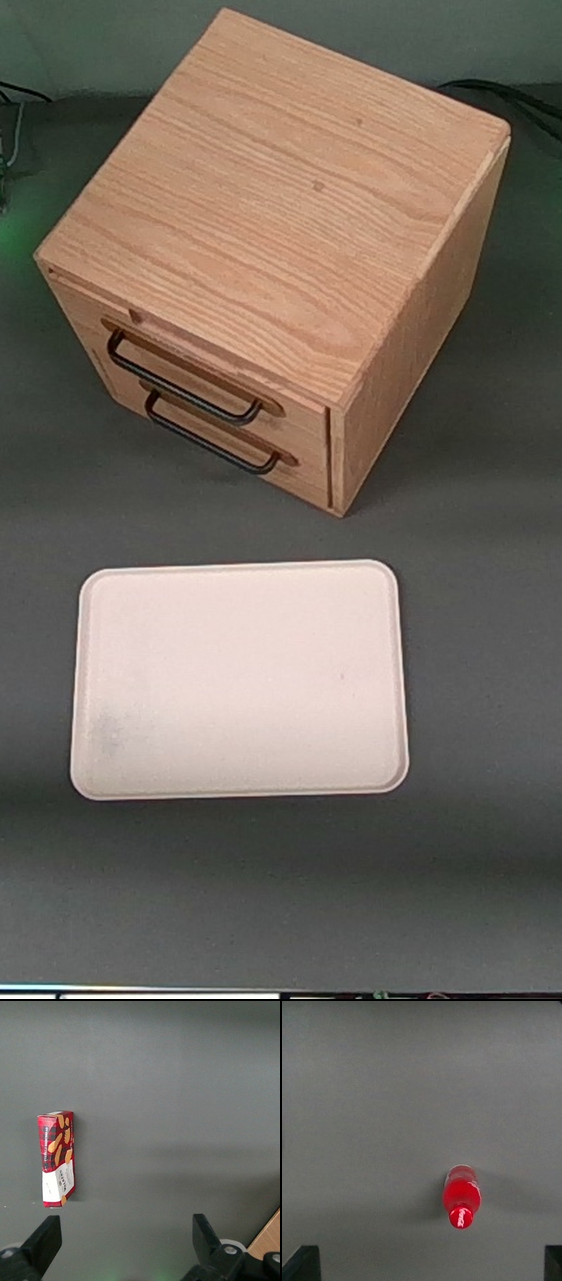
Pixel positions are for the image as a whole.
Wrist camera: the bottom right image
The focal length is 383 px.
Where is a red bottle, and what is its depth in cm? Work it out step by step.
Pixel: (461, 1198)
Edges: (442, 1197), (481, 1197)
Size in pixels = 481 − 442 = 39 px
Physical size ≈ 5.0 cm
Depth = focal length × physical size ÷ size in pixels = 383 × 5.0 ÷ 39 = 49.1 cm
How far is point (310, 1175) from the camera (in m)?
0.626
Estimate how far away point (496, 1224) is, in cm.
62.8
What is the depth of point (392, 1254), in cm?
63.5
